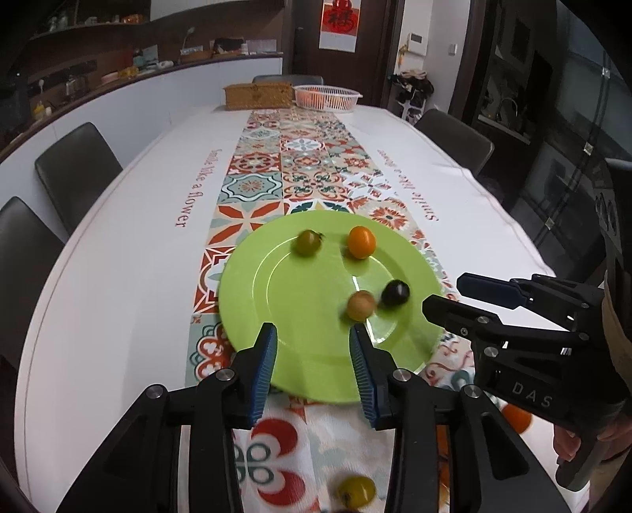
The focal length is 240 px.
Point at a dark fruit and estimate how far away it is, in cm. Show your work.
Position in the image: (395, 293)
Edges: (395, 279), (395, 306)
Apparent size = 306 - 279 = 27 px
True size ≈ 2.5 cm
Distance = focal length * true size / apparent size = 240 * 2.5 / 27 = 22.2 cm
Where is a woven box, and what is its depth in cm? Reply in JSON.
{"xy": [264, 95], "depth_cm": 71.0}
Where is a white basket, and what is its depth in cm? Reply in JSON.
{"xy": [326, 98], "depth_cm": 73.1}
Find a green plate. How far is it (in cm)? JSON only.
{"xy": [268, 283], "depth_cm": 23.4}
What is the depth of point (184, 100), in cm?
130.8
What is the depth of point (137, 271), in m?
0.24
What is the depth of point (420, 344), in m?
0.19
